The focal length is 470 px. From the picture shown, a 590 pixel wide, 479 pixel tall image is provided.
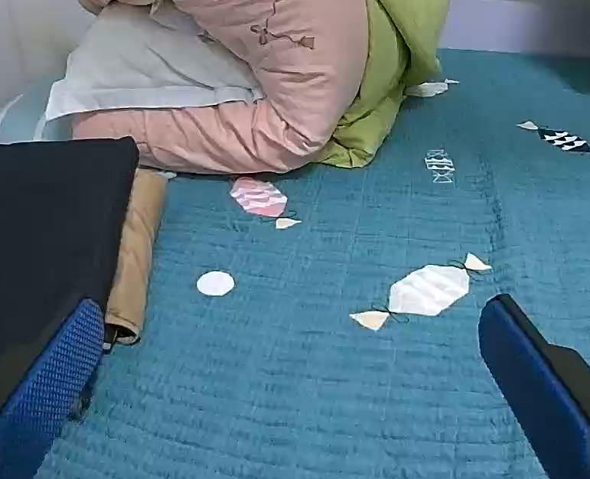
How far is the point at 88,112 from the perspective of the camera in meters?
0.659

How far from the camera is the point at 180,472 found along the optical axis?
0.344 meters

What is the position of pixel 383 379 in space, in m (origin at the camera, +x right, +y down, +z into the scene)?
(0.080, 0.129, 0.408)

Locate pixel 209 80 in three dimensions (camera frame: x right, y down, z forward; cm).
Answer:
(-12.7, -23.1, 64.9)

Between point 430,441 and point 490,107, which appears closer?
point 430,441

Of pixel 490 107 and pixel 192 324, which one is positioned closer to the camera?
pixel 192 324

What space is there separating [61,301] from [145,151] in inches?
13.97

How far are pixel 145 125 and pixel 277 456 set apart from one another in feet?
1.685

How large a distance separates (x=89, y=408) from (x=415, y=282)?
36.1 centimetres

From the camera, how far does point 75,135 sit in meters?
0.680

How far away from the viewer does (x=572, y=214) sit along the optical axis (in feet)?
1.825

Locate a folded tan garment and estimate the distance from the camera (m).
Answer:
(135, 259), 0.494 m

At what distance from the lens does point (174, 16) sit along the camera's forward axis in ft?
2.074

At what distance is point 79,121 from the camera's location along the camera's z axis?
669mm

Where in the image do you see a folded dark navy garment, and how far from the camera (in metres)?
(28,251), 0.425 metres

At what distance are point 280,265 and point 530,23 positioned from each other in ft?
3.027

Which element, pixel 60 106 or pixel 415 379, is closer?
pixel 415 379

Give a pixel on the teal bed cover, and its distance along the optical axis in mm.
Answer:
(327, 435), 368 mm

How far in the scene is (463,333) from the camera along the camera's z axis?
442 mm

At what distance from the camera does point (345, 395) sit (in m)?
0.399
